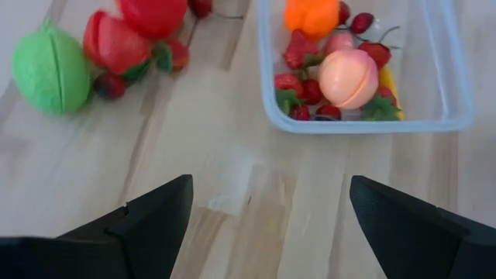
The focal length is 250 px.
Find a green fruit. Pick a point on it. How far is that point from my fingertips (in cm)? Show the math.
Where the fingertips would meet: pixel (273, 186), depth ≈ 11.0 cm
Green fruit: pixel (50, 66), depth ≈ 18.0 cm
Ahead = object depth - fingertip depth = 18.0 - 11.0 = 7.0 cm
Right of the fingertips ≈ -15.5 cm
Down from the fingertips ≈ -7.4 cm
Total distance = √(ahead² + right² + down²) = √(7.0² + (-15.5)² + (-7.4)²) = 18.5 cm
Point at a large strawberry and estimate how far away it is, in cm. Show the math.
Position in the image: (118, 49)
Edges: (106, 68), (127, 26)
Span in the image = √((127 - 106)² + (68 - 26)²) = 47 px
True span ≈ 3.8 cm
Depth = focal length · true span / span in the image = 250 · 3.8 / 47 = 20.2 cm
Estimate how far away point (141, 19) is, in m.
0.201
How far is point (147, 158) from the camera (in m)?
0.217
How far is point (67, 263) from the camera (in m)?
0.043
